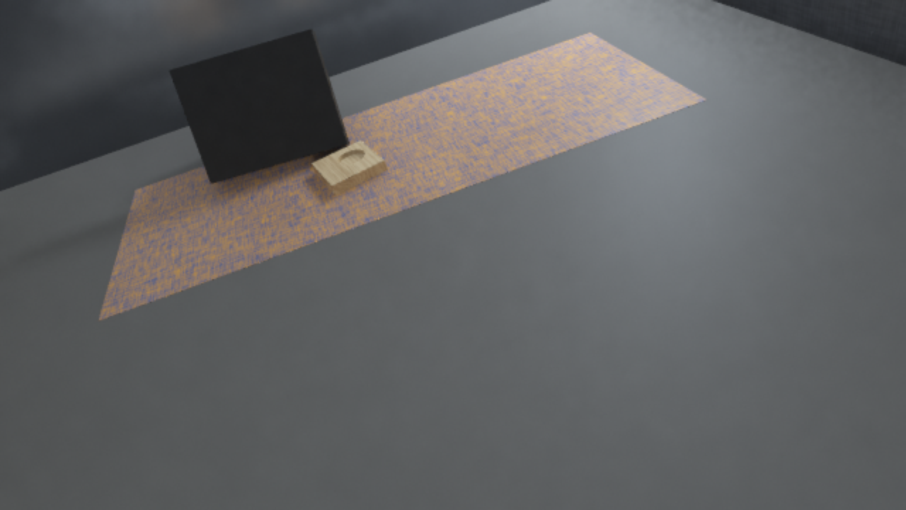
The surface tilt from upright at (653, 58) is 90°.
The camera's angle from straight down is 52°.
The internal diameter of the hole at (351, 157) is 0.03 m.
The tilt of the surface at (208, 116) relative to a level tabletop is 64°.
